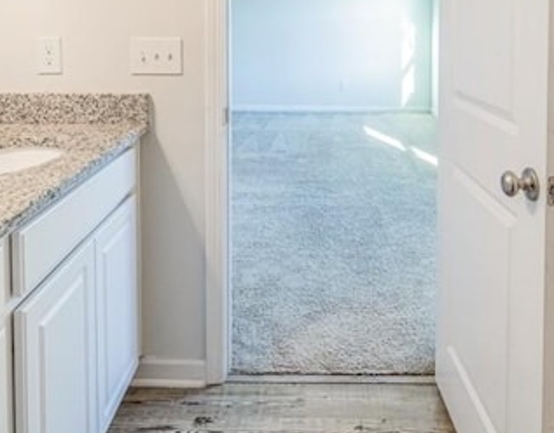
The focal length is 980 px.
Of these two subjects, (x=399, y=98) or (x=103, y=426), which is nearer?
(x=103, y=426)

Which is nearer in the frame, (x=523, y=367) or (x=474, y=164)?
(x=523, y=367)

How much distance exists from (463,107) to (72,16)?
1240 mm

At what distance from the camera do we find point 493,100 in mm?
2125

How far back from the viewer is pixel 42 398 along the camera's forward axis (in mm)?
1827

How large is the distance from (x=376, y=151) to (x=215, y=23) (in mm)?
6120

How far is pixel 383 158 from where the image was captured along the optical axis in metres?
8.49

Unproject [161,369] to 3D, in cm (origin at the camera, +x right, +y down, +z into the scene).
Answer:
(-37, 48, 311)

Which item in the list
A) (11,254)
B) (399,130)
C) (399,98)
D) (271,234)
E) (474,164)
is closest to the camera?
(11,254)

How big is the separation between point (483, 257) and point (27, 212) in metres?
1.08

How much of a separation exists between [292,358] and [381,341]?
381 millimetres

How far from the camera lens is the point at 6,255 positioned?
1.60 m

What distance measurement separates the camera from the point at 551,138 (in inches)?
66.8

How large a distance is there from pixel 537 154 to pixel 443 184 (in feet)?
3.40

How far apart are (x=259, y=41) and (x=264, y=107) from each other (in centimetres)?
85

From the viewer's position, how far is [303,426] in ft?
9.22

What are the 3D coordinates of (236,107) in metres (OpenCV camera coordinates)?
(-0.53, -1.44, 12.93)

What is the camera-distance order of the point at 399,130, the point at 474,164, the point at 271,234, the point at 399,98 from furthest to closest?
the point at 399,98, the point at 399,130, the point at 271,234, the point at 474,164

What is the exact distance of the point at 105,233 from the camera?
2.43 metres

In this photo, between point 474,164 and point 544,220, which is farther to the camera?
point 474,164

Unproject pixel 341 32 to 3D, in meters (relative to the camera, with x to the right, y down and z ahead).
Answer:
(0.82, -2.34, 12.52)

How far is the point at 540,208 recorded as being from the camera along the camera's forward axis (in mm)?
1727

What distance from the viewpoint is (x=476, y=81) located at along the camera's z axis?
7.58 ft
